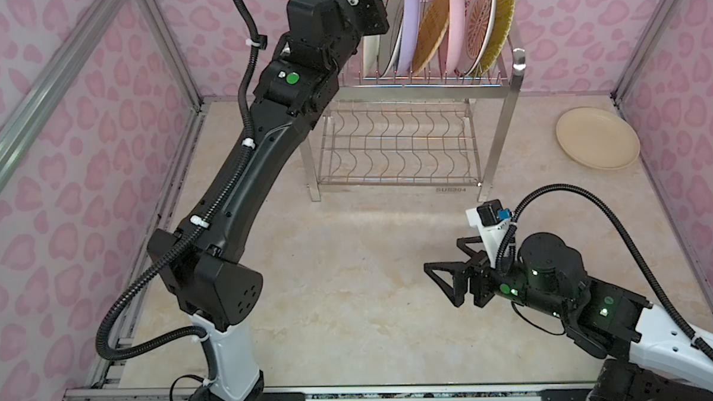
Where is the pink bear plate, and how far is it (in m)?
(448, 63), 0.744 m
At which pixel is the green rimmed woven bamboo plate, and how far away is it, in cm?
(505, 12), 72.6 cm
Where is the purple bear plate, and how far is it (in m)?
(412, 2), 0.699 m
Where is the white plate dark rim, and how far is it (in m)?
(393, 63), 0.740 m
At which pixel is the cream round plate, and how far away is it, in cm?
(599, 139), 116.5 cm
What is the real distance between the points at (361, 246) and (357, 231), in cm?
3.6
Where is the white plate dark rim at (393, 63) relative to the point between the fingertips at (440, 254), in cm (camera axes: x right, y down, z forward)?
-7.7, -31.5, 0.6
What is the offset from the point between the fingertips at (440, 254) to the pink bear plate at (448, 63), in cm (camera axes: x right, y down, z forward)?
1.4, -31.7, 0.9
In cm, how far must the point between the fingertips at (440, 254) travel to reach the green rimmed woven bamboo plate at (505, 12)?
41.1
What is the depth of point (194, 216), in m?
0.456
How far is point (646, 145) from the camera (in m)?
1.168
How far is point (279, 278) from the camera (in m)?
0.918
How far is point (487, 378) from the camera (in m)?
0.791
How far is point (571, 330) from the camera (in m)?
0.569
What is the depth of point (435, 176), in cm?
101.8
